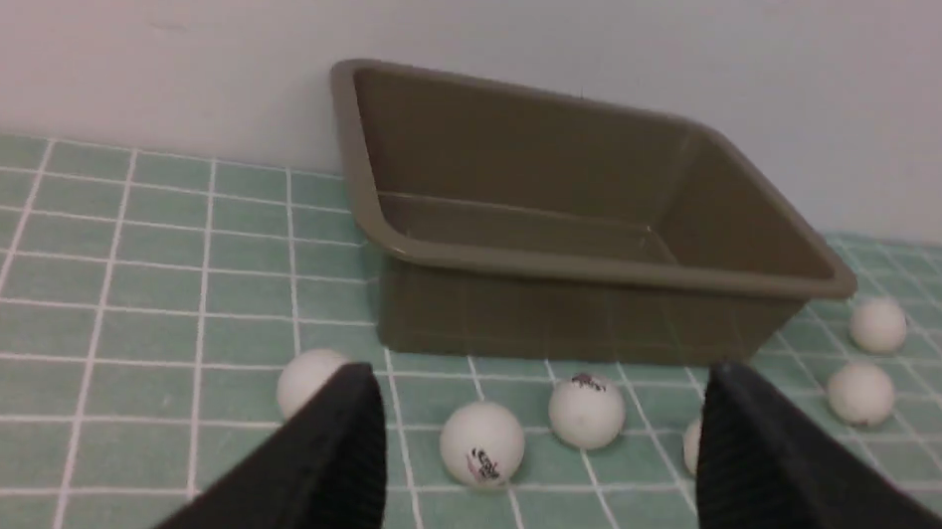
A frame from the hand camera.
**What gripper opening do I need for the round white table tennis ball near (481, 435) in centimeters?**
4.0 cm

